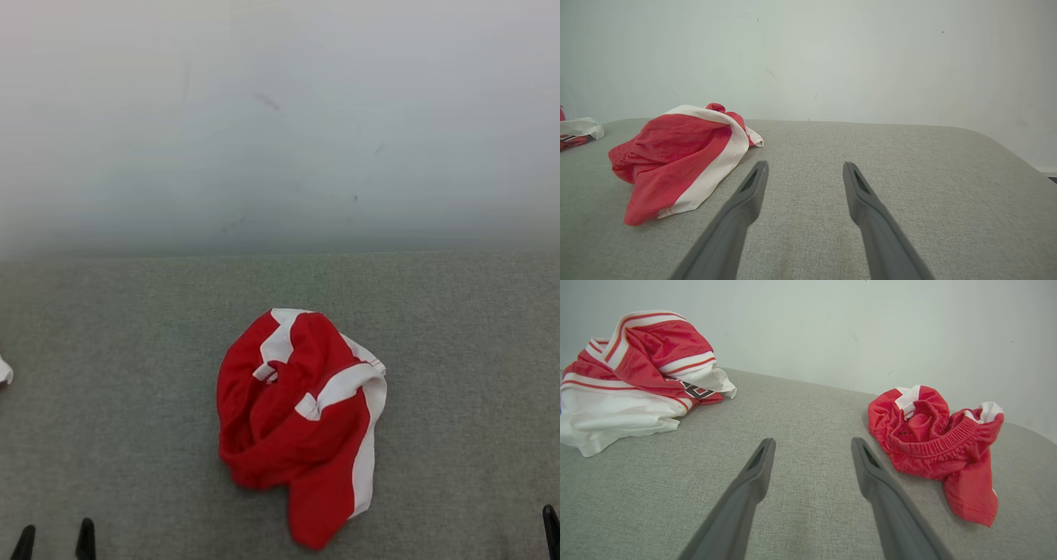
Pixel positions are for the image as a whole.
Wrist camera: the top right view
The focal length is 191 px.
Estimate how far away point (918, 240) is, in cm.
18.3
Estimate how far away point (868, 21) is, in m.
0.550
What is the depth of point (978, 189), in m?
0.243
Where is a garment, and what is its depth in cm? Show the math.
Location: (676, 159)
Opposite edges: (648, 121), (707, 199)
Size in the image = √((707 - 648)² + (199 - 121)²) = 98 px
Real size ≈ 10.5 cm
Distance from the camera = focal length × real size / size in the image = 191 × 10.5 / 98 = 20.5 cm
